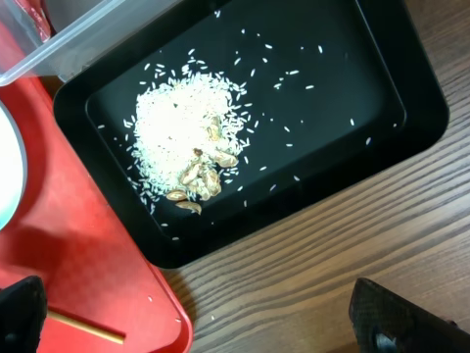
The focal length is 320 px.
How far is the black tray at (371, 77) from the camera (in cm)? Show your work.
True size ≈ 27.4 cm
Edges: (92, 176), (411, 23)
Size in pixels = √((411 - 92)² + (176 - 23)²) = 354 px
Distance = focal length × true size / size in pixels = 320 × 27.4 / 354 = 24.8 cm
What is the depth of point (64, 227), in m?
0.337
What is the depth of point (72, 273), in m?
0.350
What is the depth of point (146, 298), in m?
0.347
